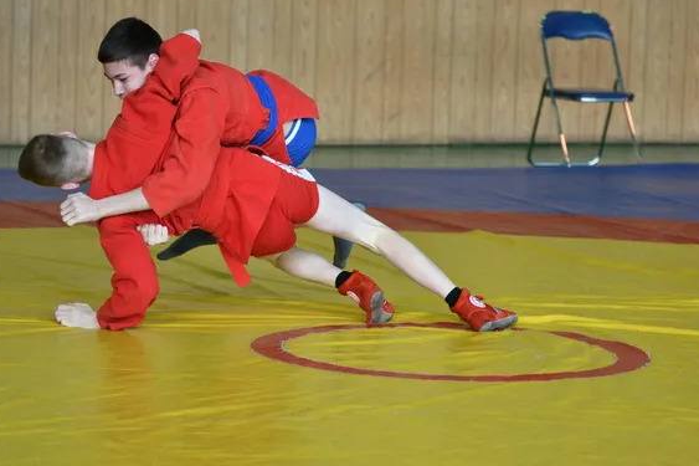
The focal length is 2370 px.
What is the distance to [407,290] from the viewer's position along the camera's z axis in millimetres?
7015

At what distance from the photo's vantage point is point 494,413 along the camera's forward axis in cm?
449

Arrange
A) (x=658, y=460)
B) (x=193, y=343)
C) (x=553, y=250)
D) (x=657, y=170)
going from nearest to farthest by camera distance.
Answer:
(x=658, y=460) < (x=193, y=343) < (x=553, y=250) < (x=657, y=170)

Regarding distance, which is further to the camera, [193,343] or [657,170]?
[657,170]

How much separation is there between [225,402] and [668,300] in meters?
2.42

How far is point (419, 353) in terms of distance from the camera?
546 cm

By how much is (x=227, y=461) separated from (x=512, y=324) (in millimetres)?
2150

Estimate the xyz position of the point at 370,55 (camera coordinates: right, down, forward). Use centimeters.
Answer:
(14, -121, 1610)

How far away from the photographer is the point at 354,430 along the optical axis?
4272 millimetres

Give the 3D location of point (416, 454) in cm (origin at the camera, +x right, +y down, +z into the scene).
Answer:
(11, 38, 402)

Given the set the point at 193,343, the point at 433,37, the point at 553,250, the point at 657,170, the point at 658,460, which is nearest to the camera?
the point at 658,460

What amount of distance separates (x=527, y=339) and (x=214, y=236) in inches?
42.9

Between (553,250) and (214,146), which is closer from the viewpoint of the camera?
(214,146)

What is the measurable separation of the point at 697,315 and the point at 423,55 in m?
10.1

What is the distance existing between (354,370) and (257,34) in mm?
10744

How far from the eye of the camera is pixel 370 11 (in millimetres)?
16011

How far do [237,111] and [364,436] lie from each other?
6.79 feet

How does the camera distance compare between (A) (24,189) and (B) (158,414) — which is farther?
(A) (24,189)

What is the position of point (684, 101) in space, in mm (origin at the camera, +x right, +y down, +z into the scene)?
(2472, -971, 17458)

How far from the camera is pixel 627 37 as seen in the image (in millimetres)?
17044

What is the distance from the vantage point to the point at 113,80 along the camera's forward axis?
6.11 metres

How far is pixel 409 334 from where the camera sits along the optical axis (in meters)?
5.83

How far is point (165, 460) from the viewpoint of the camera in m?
3.91
